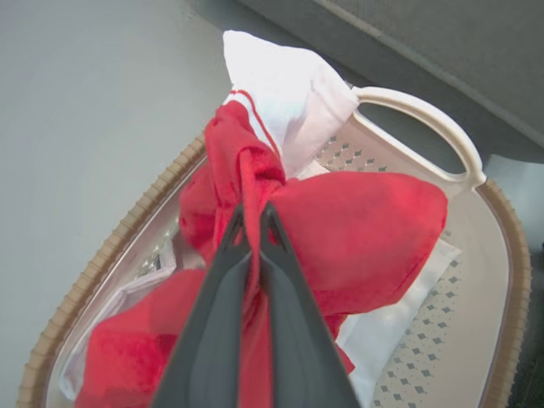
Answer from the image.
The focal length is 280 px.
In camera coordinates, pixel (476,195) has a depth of 203 mm.
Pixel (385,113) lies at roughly 380 mm from the camera.
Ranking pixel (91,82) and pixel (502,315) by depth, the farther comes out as pixel (91,82).
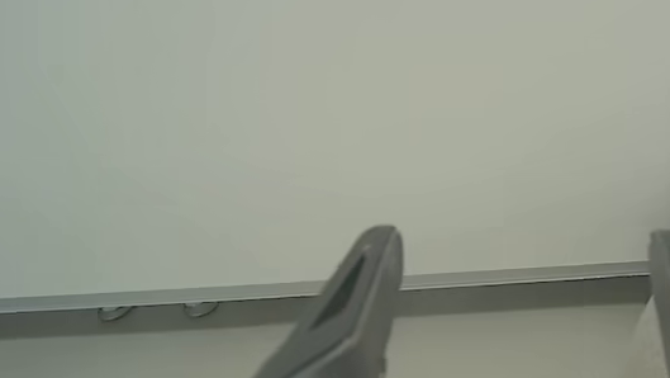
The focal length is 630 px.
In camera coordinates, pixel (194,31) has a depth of 547 mm.
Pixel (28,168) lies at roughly 648 mm from the camera.
